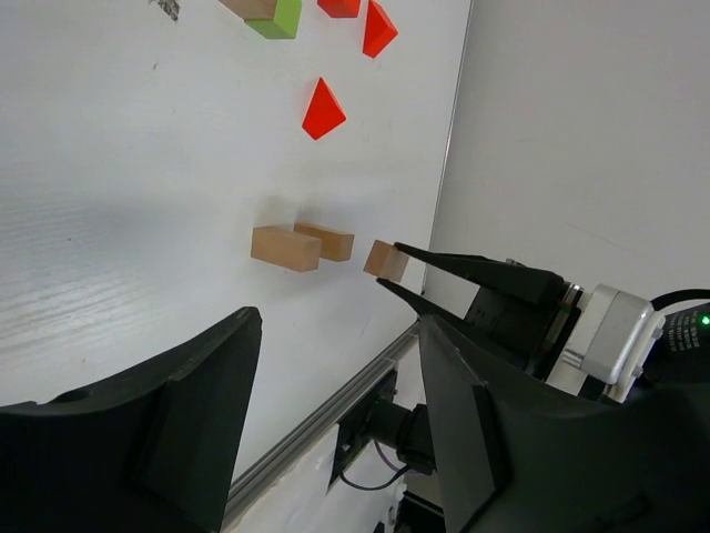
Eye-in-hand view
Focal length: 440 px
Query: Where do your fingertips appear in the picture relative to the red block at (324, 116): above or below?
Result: Below.
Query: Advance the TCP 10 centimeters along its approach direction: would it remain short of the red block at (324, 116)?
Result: Yes.
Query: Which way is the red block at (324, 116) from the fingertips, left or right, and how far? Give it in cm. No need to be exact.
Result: 2 left
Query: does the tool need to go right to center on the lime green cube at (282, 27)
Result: No.
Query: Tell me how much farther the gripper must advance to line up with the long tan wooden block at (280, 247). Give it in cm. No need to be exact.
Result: 14
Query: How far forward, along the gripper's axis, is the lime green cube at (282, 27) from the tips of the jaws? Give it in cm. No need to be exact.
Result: 22
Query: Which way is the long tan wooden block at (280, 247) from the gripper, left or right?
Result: left
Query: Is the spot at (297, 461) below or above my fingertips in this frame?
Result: Below.
